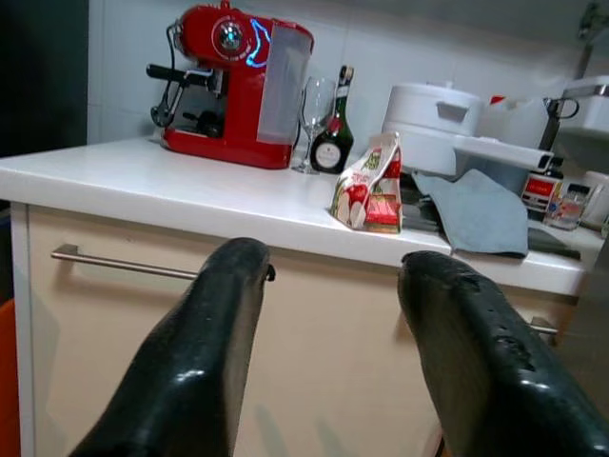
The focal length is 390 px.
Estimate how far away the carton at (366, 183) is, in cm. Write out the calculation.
Real size ≈ 7.6 cm
Edge pixels: (337, 183), (399, 183)
Apparent size = 399 - 337 = 62 px
Depth = focal length · real size / apparent size = 390 · 7.6 / 62 = 47.8 cm
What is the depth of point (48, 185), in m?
0.419
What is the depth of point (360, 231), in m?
0.449
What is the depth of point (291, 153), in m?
0.859
